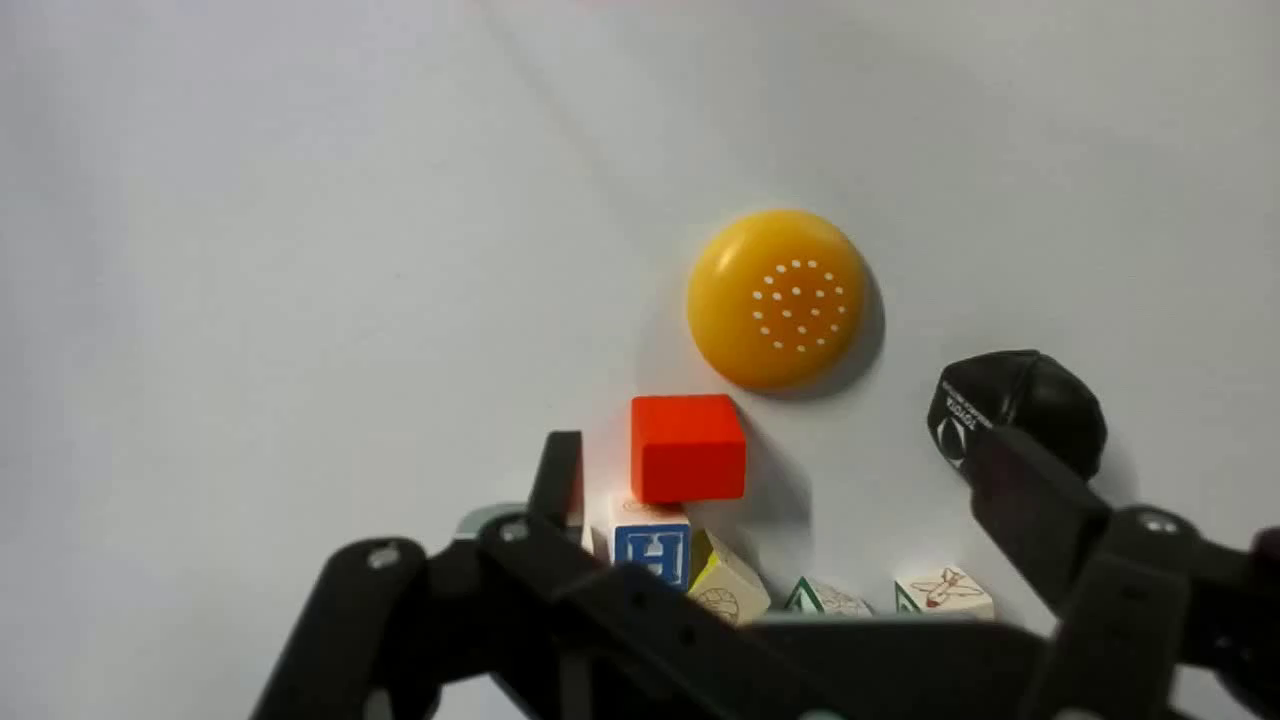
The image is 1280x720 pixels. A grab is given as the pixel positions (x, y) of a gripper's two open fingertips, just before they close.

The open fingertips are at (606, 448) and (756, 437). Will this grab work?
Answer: Yes

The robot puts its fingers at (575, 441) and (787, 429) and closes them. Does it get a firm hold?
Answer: Yes

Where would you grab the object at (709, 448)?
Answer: [[587, 388], [769, 488]]

